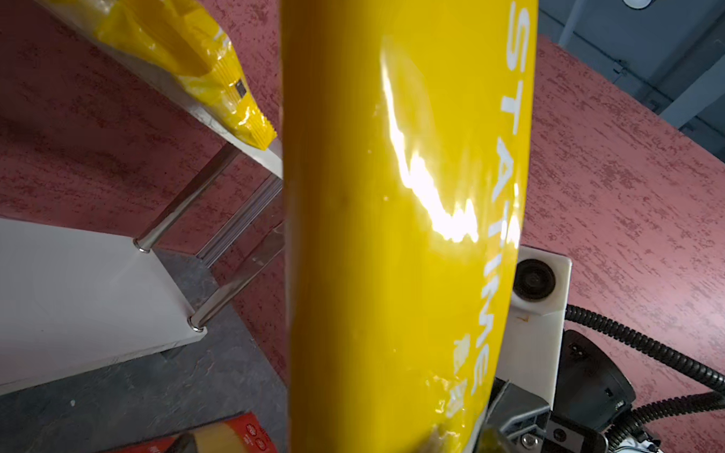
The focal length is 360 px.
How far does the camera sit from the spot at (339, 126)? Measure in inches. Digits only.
2.3
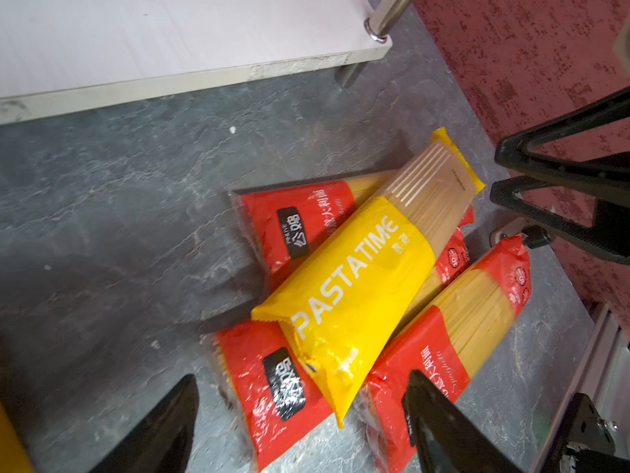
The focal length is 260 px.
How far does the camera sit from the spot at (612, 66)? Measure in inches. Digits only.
15.7
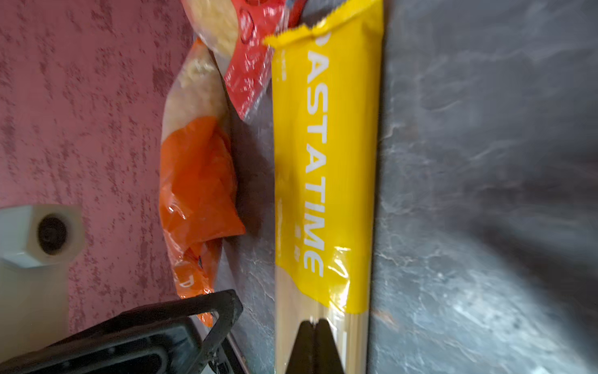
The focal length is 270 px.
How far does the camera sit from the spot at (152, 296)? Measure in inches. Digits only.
21.8
